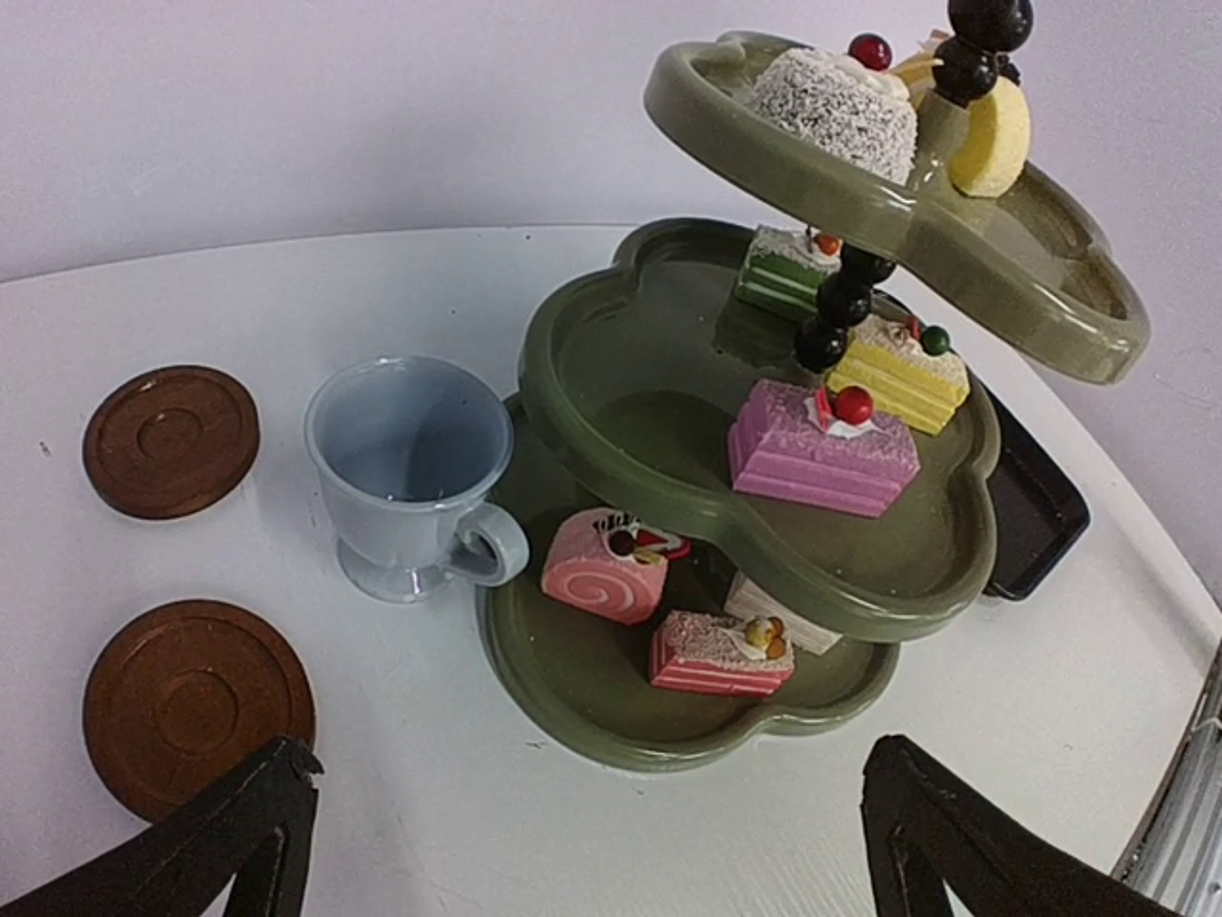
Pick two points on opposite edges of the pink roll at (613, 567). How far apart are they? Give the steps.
Physical size ≈ 5.7 cm
Edge pixels: (554, 539), (661, 590)
Size in the image = √((661 - 554)² + (590 - 539)²) = 119 px
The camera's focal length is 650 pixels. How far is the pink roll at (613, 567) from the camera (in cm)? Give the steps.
Distance = focal length · physical size / size in the image = 650 · 5.7 / 119 = 31.1 cm
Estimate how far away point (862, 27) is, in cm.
58.7
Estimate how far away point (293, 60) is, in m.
0.390
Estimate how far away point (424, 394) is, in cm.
29.4
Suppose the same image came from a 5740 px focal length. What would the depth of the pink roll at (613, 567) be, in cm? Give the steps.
Distance = focal length · physical size / size in the image = 5740 · 5.7 / 119 = 274.9 cm
